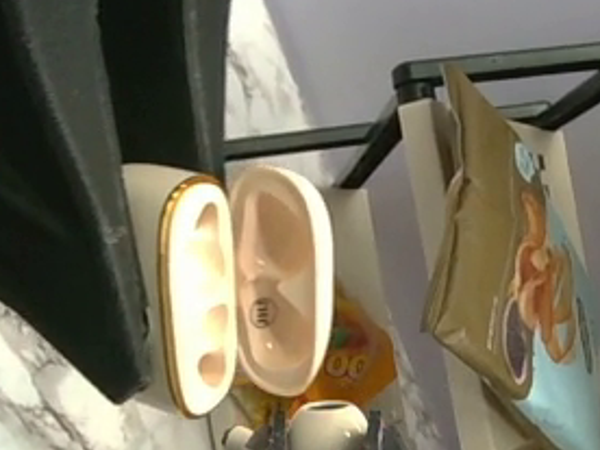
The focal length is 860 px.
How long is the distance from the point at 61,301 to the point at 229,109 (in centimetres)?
59.1

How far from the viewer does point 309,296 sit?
183 millimetres

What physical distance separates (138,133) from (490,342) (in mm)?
296

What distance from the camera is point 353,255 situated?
2.642ft

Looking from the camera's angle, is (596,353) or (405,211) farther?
(405,211)

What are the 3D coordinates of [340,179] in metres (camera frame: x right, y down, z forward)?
(0.038, -0.041, 0.803)

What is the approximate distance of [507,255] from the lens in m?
0.478

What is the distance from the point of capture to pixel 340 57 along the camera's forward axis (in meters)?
0.824

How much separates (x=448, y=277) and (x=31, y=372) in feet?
0.905

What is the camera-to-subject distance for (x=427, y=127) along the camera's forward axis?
1.743 feet

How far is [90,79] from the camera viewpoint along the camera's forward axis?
15.4cm

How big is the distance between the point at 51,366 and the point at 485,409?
278 mm

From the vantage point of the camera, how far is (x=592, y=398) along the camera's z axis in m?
0.532

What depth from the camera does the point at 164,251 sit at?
16.7 cm

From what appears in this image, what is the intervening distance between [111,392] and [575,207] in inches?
23.85

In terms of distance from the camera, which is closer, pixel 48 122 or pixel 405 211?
pixel 48 122

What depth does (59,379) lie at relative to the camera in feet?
1.827

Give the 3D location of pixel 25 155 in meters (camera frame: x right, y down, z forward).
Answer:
(-0.049, -0.012, 0.160)

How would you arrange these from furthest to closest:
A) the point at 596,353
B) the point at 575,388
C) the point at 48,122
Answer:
the point at 596,353 > the point at 575,388 > the point at 48,122

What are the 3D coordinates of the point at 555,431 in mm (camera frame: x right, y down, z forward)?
(153, 123, 492)

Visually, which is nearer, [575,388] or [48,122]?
[48,122]

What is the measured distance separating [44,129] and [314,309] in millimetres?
66

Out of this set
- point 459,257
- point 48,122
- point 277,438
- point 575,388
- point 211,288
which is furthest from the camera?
point 575,388
